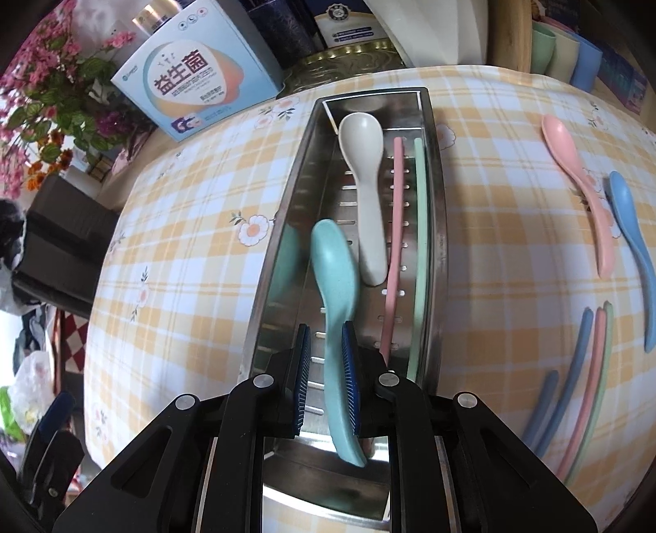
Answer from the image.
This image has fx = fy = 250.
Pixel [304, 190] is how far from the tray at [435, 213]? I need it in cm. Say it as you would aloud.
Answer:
nine centimetres
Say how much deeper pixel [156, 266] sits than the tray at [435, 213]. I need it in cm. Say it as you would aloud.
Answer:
thirteen centimetres
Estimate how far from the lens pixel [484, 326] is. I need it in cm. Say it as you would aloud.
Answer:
twelve centimetres
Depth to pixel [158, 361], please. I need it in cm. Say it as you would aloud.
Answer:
twenty centimetres
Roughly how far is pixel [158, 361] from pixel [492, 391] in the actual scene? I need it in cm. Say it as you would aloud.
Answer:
twenty-seven centimetres
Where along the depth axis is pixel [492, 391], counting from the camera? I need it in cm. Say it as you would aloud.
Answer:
eleven centimetres
